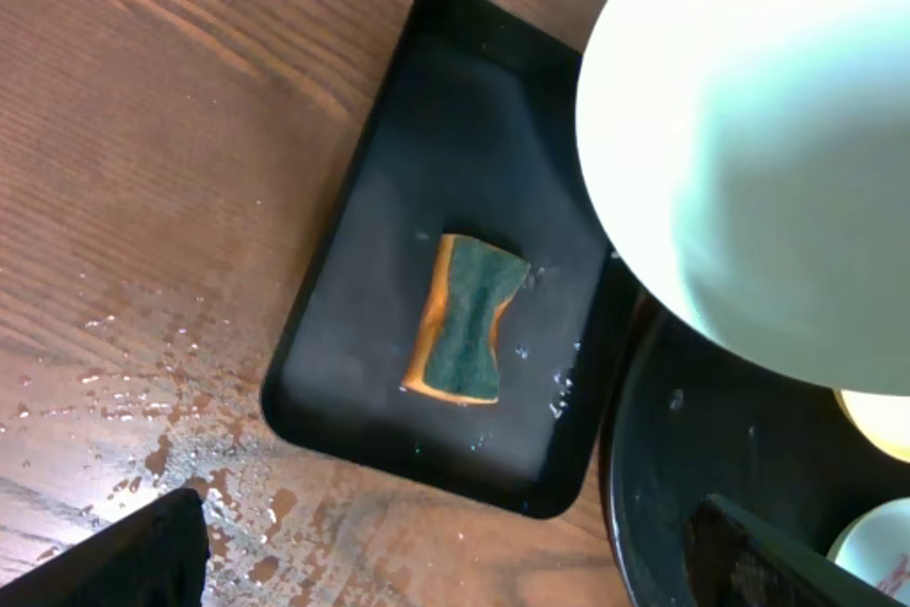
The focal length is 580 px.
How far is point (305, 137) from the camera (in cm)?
33.3
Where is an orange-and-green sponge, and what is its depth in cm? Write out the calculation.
Position in the image: (471, 324)
Opposite edges: (446, 401), (488, 245)
Apparent span = sqrt((488 - 446)^2 + (401 - 245)^2) = 162 px
Actual span: about 9.1 cm
Distance = focal length * actual span / apparent span = 580 * 9.1 / 162 = 32.6 cm
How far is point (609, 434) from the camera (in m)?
0.374
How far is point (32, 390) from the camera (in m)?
0.285
